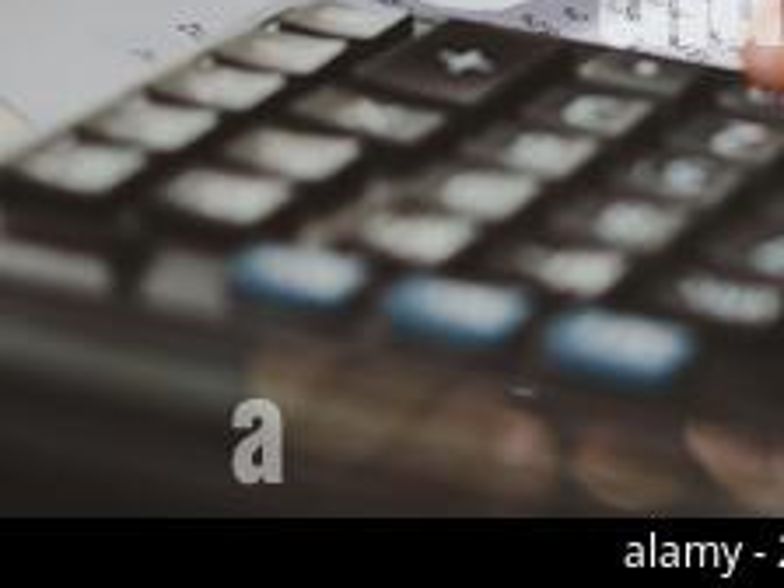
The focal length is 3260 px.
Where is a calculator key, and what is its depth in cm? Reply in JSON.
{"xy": [460, 64], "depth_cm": 37.2}
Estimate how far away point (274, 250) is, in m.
0.333
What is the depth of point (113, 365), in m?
0.325
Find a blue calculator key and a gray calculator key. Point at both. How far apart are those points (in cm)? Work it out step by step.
Blue calculator key: pixel (621, 348), depth ≈ 31.7 cm
Gray calculator key: pixel (369, 117), depth ≈ 35.9 cm
Offset in the image plane ≈ 3.7 cm
Depth offset = 35.9 - 31.7 = 4.2 cm
Straight-line distance = √(offset in the image plane² + depth offset²) = √(3.7² + 4.2²) = 5.6 cm
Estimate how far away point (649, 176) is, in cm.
34.9
